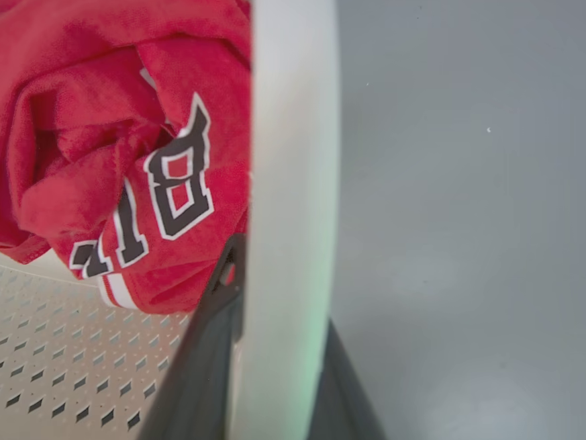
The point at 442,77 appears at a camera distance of 28.5 centimetres.
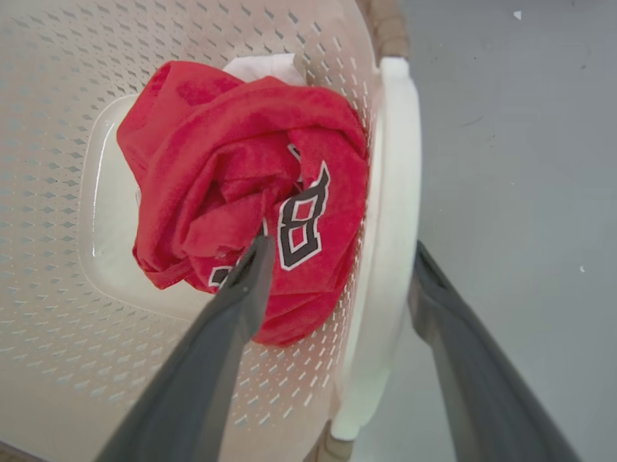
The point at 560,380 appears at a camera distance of 21.9 centimetres.
